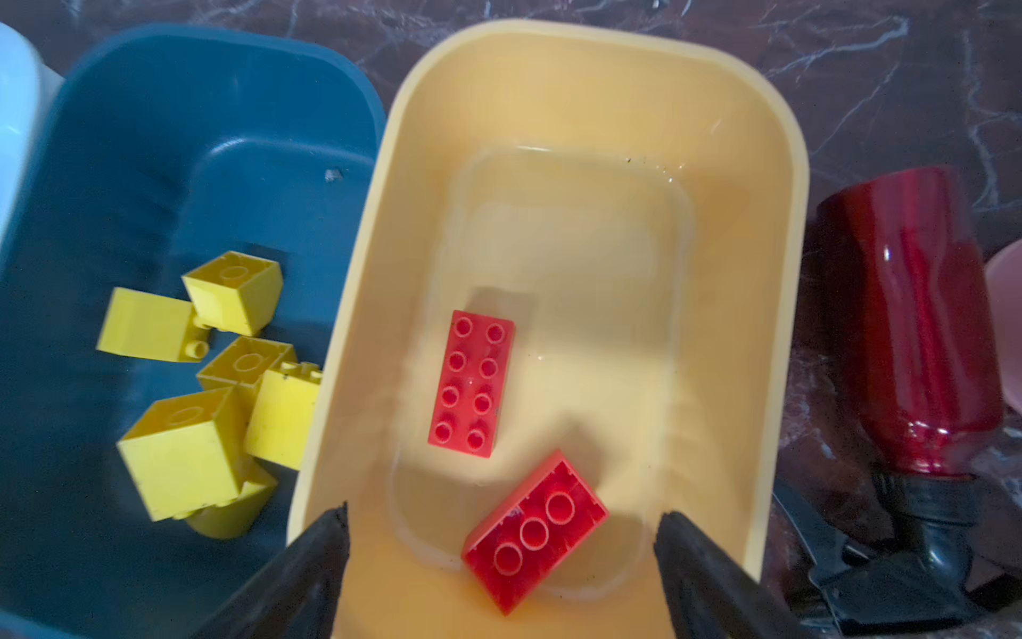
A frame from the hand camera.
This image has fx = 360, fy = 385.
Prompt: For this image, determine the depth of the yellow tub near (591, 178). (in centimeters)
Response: 20.1 cm

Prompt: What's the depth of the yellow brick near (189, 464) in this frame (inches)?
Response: 6.0 in

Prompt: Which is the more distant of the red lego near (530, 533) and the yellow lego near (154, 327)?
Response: the yellow lego

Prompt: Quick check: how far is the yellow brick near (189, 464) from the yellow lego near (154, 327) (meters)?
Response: 0.084 m

